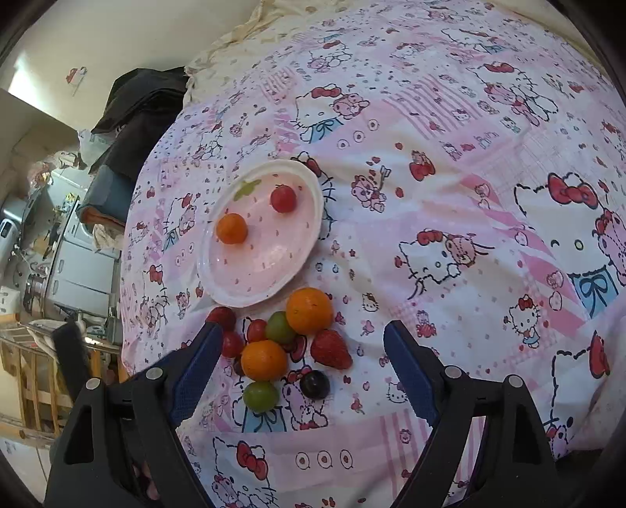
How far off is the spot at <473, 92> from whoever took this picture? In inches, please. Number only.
7

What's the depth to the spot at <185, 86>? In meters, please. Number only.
0.93

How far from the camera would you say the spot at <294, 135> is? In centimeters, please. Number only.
31

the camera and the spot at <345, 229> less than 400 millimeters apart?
yes

